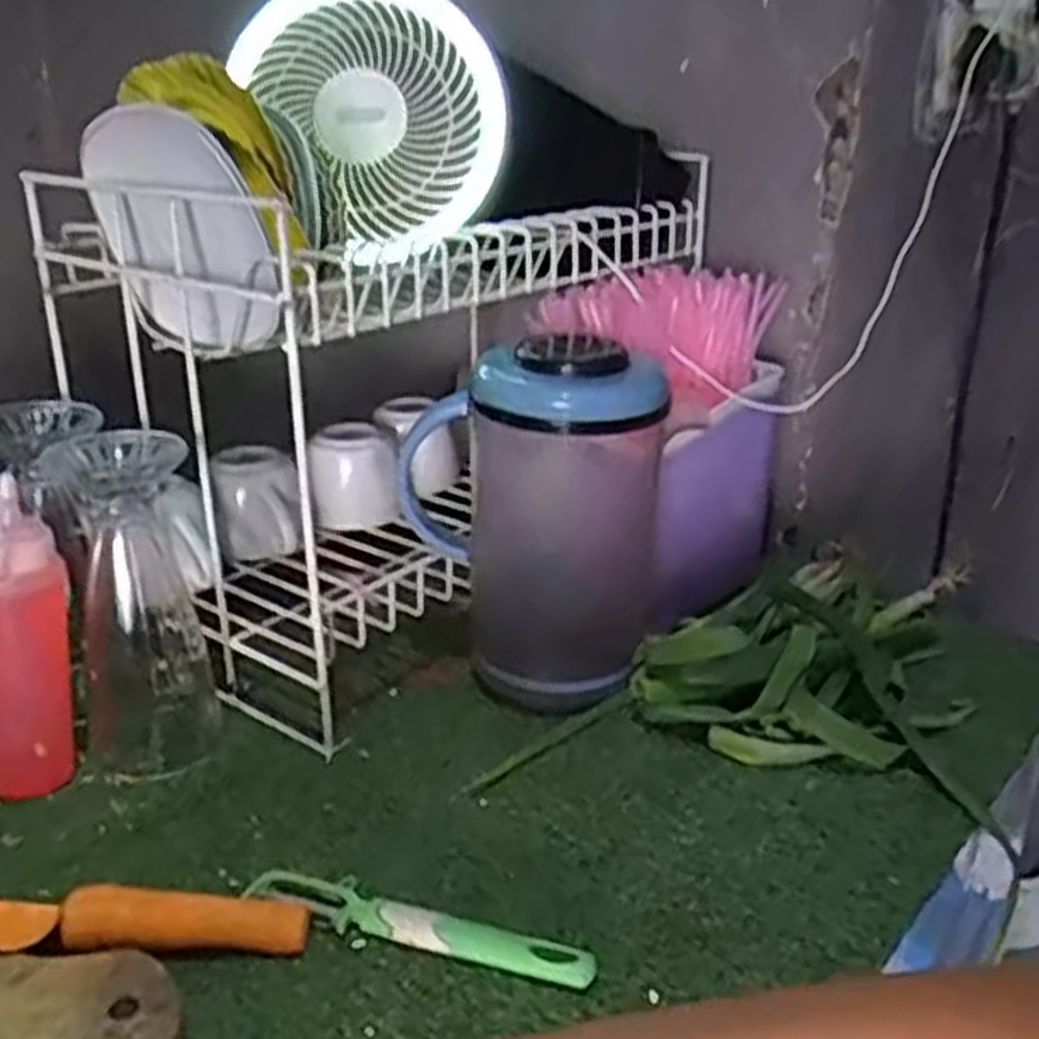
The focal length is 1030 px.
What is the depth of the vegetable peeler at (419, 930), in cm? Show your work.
Opposite edges: (251, 881), (593, 984)
Actual size: about 17.0 cm
Apparent size = sqrt((593 - 251)^2 + (984 - 881)^2) = 357 px
Depth = focal length * actual size / apparent size = 1030 * 17.0 / 357 = 49.0 cm
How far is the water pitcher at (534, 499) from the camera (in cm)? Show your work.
Opposite edges: (539, 335), (539, 711)
Actual size: about 24.6 cm
Apparent size = 711 - 335 = 376 px
Depth = focal length * actual size / apparent size = 1030 * 24.6 / 376 = 67.4 cm
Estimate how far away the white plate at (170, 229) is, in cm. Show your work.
Opposite edges: (130, 104), (239, 350)
Actual size: about 15.1 cm
Apparent size = sqrt((239 - 130)^2 + (350 - 104)^2) = 269 px
Depth = focal length * actual size / apparent size = 1030 * 15.1 / 269 = 57.8 cm
